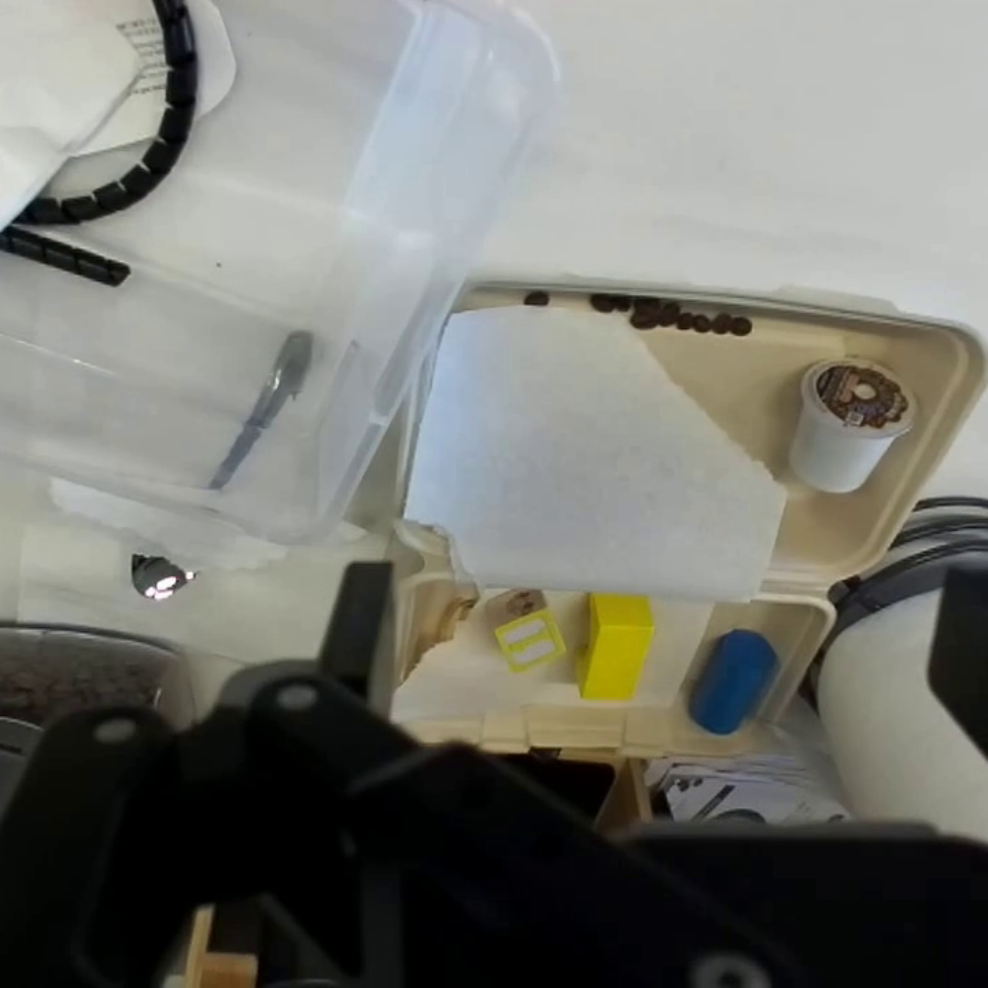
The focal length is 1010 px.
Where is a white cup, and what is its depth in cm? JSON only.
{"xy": [843, 432], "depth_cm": 43.7}
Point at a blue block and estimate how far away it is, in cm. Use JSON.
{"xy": [734, 681], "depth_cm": 55.7}
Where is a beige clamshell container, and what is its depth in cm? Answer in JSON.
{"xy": [740, 378], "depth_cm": 46.4}
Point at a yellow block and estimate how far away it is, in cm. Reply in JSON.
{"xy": [616, 649], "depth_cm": 52.4}
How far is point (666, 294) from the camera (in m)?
0.42
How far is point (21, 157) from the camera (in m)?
0.38
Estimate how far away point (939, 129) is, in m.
0.41
